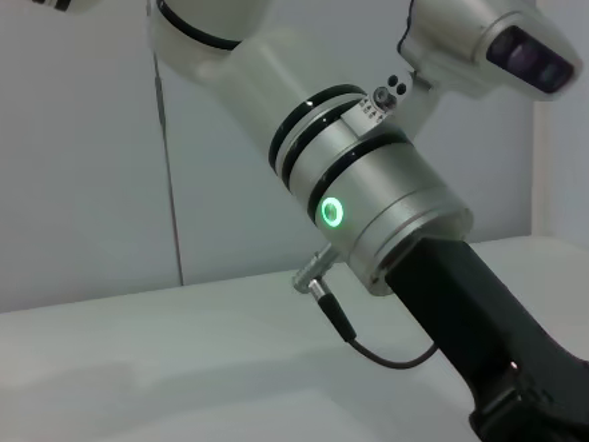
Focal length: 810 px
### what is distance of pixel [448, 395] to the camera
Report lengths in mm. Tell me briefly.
516 millimetres.

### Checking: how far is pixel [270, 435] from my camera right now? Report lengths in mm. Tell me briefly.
477 millimetres from the camera.

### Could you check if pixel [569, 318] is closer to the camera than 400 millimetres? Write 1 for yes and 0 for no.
0

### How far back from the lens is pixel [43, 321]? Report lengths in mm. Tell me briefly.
Estimated at 656 millimetres.

